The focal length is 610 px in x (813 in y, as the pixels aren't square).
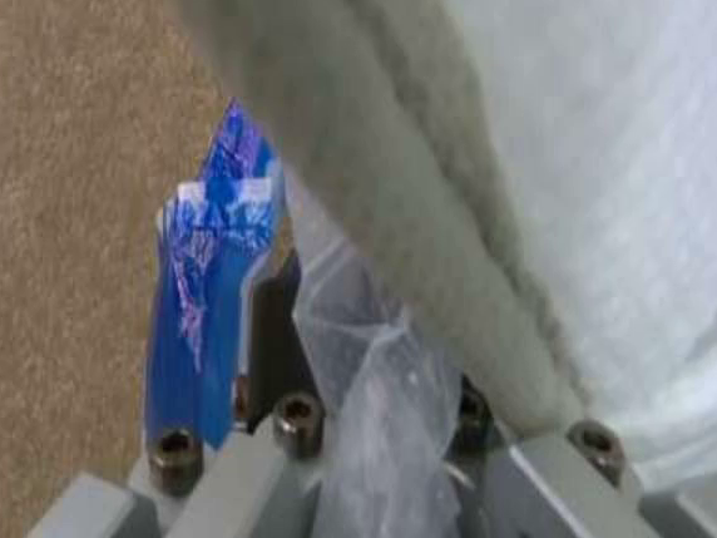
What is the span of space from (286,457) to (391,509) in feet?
0.061

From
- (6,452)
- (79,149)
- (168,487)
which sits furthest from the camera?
(79,149)

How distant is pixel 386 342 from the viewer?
0.350 feet

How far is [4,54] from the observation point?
340mm

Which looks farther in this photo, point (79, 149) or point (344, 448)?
point (79, 149)

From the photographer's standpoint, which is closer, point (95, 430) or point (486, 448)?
point (486, 448)

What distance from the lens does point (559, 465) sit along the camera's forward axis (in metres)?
0.090

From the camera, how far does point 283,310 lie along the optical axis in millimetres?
120

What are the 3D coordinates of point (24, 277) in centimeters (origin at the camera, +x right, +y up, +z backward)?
(-18.4, -0.4, -31.1)

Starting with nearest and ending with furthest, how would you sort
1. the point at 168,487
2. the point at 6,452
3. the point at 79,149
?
the point at 168,487, the point at 6,452, the point at 79,149

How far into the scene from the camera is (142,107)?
1.177 feet

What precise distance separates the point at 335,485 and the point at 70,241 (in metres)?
0.281

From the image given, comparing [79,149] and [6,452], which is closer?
[6,452]

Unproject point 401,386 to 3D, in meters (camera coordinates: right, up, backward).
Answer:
(0.007, -0.015, -0.104)

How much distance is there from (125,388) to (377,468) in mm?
253

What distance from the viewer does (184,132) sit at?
36.3cm

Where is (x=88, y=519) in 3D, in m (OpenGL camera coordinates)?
(-0.034, -0.024, -0.073)

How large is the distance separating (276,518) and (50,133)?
1.038 ft

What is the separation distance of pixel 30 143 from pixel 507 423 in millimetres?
321

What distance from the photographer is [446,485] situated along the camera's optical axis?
0.101 meters

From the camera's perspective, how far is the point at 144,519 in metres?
0.079

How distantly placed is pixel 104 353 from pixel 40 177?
0.088 meters

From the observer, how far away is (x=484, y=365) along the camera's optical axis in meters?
0.098
